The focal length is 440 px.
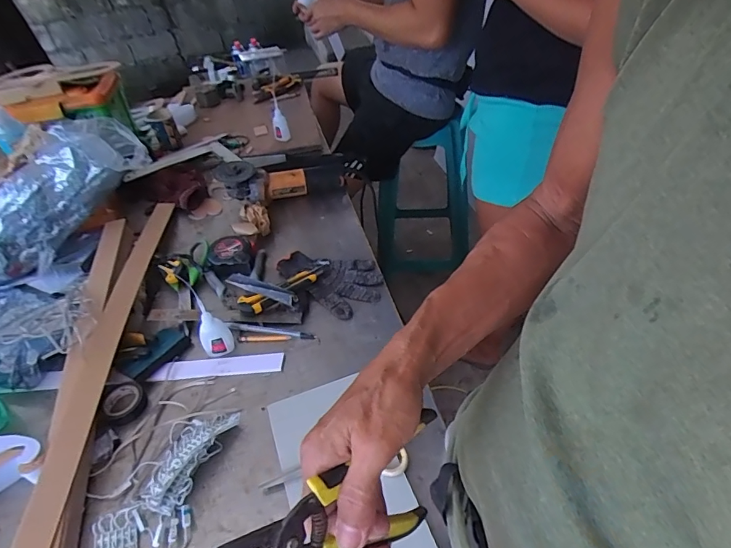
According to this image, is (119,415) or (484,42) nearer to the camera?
(119,415)

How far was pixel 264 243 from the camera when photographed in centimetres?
86.1

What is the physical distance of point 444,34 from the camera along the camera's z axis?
1108 mm

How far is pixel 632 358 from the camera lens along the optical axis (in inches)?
9.02

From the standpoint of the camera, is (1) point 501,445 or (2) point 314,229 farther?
(2) point 314,229

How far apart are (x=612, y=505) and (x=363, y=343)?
45.8cm

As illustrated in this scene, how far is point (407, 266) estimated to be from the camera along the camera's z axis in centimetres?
171.3

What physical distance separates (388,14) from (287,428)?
95.8 cm

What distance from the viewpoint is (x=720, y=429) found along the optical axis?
182 mm

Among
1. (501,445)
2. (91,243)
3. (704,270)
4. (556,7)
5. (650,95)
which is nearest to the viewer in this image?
(704,270)

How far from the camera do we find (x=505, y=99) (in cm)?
88.1

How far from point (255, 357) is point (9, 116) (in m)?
0.862

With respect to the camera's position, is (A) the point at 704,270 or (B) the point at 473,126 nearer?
(A) the point at 704,270

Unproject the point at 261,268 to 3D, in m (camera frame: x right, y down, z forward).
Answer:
(-0.193, -0.011, 0.812)

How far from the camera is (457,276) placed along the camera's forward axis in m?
0.372

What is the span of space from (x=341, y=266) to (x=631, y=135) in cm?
60.9

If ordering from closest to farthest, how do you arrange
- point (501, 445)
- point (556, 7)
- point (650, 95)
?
point (650, 95) → point (501, 445) → point (556, 7)

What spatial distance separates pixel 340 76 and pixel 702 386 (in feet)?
5.280

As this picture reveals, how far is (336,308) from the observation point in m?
0.733

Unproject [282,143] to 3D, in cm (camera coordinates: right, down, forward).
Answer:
(-22.5, -35.6, 118.4)

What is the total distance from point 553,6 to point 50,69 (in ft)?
3.732

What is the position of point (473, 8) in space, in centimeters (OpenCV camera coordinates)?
(27.6, -67.7, 111.3)

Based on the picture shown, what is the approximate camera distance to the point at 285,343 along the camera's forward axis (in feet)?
2.261
